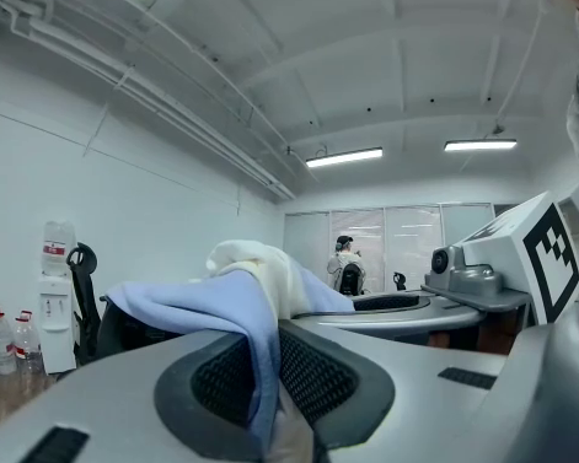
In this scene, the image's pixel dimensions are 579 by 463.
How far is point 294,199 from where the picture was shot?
13.829 feet

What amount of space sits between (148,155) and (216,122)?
4.107ft

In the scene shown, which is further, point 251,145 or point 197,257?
point 251,145

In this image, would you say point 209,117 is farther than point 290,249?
No

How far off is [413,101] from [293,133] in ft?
6.944

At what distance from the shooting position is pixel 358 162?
12.294ft

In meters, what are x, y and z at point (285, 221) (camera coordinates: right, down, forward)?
(-0.080, -0.224, 4.217)

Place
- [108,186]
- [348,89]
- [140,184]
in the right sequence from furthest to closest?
[348,89] → [140,184] → [108,186]

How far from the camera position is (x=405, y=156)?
3360mm

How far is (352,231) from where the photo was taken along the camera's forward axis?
3595 mm

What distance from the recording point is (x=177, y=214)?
6.938 ft

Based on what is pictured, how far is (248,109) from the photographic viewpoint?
2.654 m

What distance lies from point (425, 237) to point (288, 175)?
309.2 cm

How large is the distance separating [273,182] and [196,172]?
1446mm

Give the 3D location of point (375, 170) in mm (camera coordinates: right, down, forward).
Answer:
(1767, -1235, 3582)

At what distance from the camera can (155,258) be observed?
181.5 cm

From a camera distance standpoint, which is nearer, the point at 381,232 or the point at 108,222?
the point at 108,222

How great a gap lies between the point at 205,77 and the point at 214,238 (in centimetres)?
236.7

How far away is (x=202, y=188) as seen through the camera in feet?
8.168

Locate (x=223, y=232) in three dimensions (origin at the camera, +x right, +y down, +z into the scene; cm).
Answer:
(-105.9, 2.0, 284.4)

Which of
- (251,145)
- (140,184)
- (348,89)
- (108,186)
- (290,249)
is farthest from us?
(290,249)

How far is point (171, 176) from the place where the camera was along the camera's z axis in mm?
2025

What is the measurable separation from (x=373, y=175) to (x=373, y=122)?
1157 mm
